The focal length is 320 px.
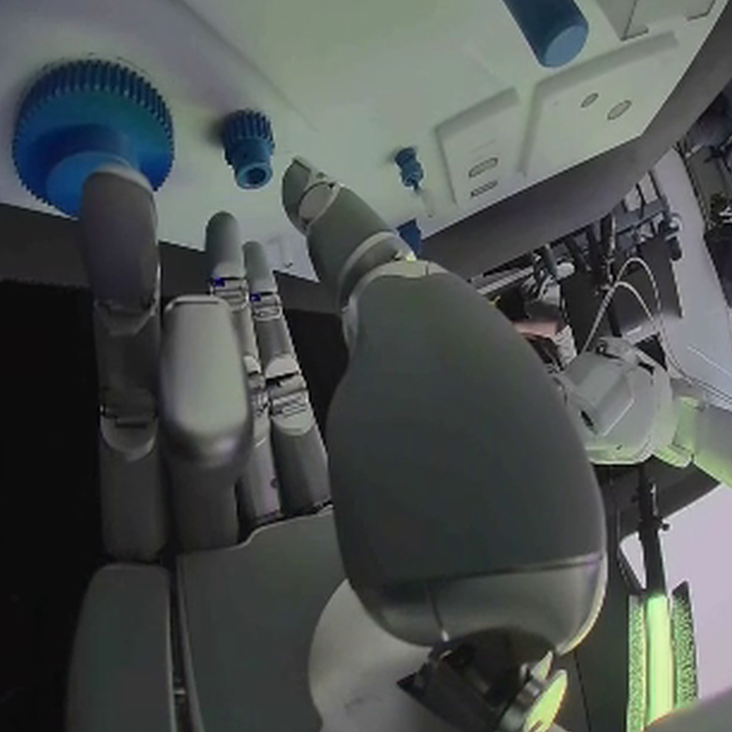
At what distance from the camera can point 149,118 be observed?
0.258 feet

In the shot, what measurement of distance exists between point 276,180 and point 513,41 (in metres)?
0.135

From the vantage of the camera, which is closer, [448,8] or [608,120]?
[448,8]

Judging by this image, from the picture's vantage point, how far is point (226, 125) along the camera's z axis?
0.110 meters

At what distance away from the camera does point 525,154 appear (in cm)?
21.2

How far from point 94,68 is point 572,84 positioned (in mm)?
233

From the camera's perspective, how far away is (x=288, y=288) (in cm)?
34.6

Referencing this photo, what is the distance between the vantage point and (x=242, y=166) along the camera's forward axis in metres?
0.110

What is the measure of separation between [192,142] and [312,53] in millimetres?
61

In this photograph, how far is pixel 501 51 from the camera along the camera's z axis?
116 mm

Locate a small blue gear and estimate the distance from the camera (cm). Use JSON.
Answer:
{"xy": [247, 142], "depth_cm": 10.9}

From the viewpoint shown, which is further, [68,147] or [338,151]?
[338,151]

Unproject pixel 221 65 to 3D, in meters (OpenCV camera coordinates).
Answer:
(-0.050, -0.083, 0.084)

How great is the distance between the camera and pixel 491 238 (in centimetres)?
42.3

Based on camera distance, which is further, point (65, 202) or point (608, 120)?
point (608, 120)

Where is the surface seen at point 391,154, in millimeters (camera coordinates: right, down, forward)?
(16, -100, 173)

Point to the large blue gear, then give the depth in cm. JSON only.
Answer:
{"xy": [87, 125], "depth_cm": 6.6}

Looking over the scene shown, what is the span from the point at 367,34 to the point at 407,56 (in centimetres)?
2.4

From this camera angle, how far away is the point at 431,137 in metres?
0.171
